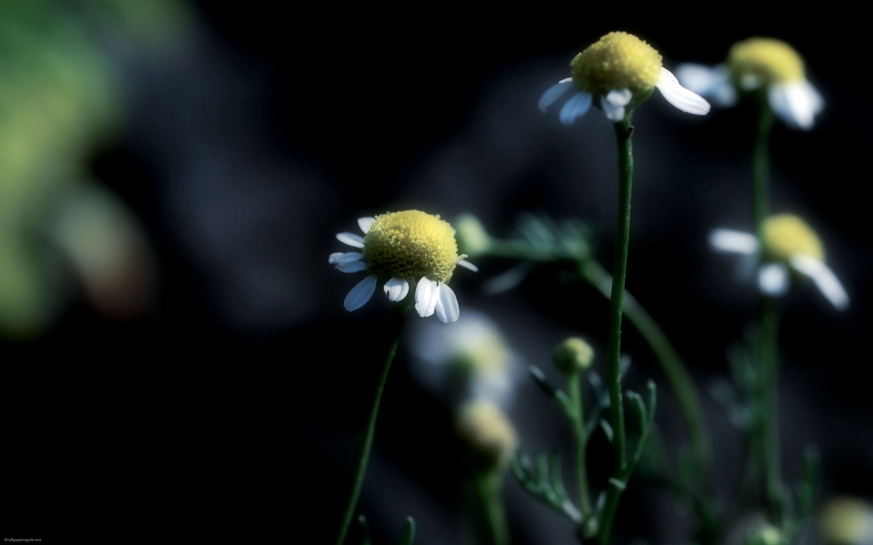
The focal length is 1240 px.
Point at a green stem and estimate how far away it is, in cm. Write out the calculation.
Pixel: (614, 314)
Opposite edges: (604, 544), (629, 111)
Size in the image = sqrt((629 - 604)**2 + (544 - 111)**2) = 434 px
Physical size ~ 3.6 cm
Depth = focal length * physical size / size in the image = 1240 * 3.6 / 434 = 10.3 cm
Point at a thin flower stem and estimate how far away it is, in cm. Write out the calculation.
Pixel: (766, 328)
Opposite edges: (760, 98), (777, 523)
Size in the image = sqrt((777 - 760)**2 + (523 - 98)**2) = 425 px
Physical size ~ 5.0 cm
Depth = focal length * physical size / size in the image = 1240 * 5.0 / 425 = 14.6 cm
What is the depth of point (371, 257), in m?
0.114
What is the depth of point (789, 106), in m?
0.156
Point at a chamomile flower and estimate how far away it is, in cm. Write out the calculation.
Pixel: (619, 81)
Opposite edges: (544, 93), (701, 97)
Size in the image = sqrt((701 - 544)**2 + (97 - 93)**2) = 157 px
Physical size ~ 1.4 cm
Depth = focal length * physical size / size in the image = 1240 * 1.4 / 157 = 11.1 cm
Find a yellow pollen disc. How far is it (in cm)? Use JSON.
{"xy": [410, 247], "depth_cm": 11.2}
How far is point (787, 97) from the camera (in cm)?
15.7
